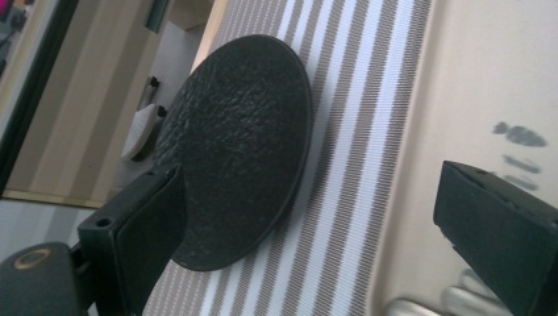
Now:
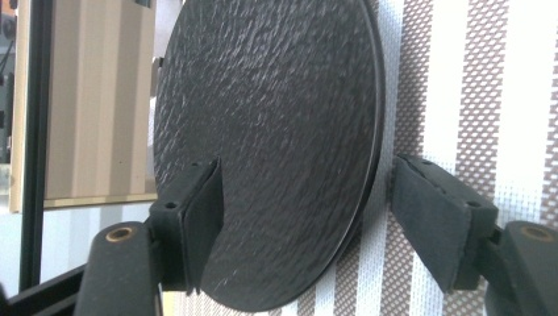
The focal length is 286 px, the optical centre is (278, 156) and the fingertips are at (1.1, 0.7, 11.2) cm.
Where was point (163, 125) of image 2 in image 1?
[166, 138]
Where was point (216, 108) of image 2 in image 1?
[211, 134]
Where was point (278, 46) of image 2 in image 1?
[261, 105]
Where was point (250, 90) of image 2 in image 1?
[238, 127]
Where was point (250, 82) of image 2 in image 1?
[239, 122]
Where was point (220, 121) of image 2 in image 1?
[212, 144]
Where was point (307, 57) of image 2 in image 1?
[277, 116]
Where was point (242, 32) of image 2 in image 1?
[241, 89]
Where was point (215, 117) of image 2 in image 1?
[208, 140]
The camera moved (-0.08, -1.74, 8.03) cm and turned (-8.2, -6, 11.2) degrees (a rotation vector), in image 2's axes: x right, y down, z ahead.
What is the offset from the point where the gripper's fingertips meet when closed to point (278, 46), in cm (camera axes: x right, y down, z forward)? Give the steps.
Same point in image 1: (261, 105)
Lens distortion: small
Corrected for the turn = (261, 105) rotated by (8.2, 6, -11.2) degrees = (277, 63)
Disparity in y = 63 − 46 = 17 px
Pixels from centre = 63 − 156 = -93 px
Depth = (focal length × move down − pixels from centre × move ahead) ÷ disparity = (286 × (-1.74) − (-93) × 8.03) ÷ 17 = (-497.64 − (-746.79)) ÷ 17 = 249.15 ÷ 17 = 14.7 cm
Right of the camera = (x − centre x) × depth ÷ focal length = (278 − 278) × 14.7 ÷ 286 = 0.0 cm
Down from the camera = (y − centre y) × depth ÷ focal length = (46 − 156) × 14.7 ÷ 286 = -5.7 cm
Offset = (right, down, depth) − fingertips = (0.0, -5.7, 14.7) − (1.1, 0.7, 11.2) = (-1.1, -6.4, 3.5) cm
Is that point where the fingertips would close? no
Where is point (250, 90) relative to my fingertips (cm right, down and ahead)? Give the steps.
Same point in image 1: (238, 127)
Lens distortion: small
Corrected for the turn = (238, 127) rotated by (8.2, 6, -11.2) degrees = (259, 91)
Disparity in x = 259 − 250 = 9 px, too small to triangulate
Depth ≈ 17.1 cm
Right of the camera = (x − centre x) × depth ÷ focal length = (250 − 278) × 17.1 ÷ 286 = -1.7 cm
Down from the camera = (y − centre y) × depth ÷ focal length = (90 − 156) × 17.1 ÷ 286 = -3.9 cm
Offset = (right, down, depth) − fingertips = (-1.7, -3.9, 17.1) − (1.1, 0.7, 11.2) = (-2.8, -4.6, 5.9) cm
Is that point where the fingertips would close? no
